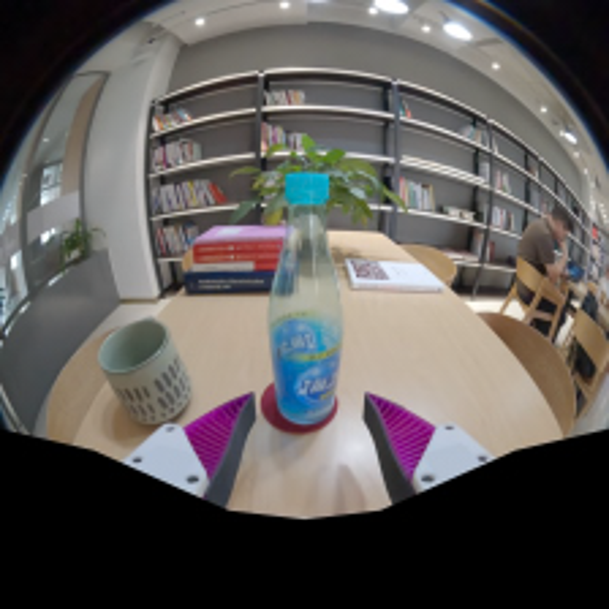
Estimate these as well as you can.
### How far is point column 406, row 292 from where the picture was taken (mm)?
518

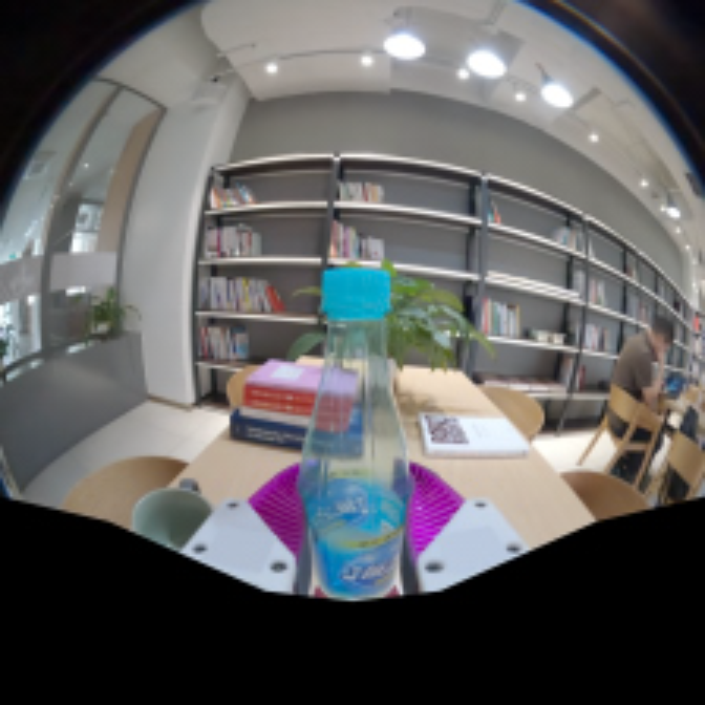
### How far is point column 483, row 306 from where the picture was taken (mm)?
1868

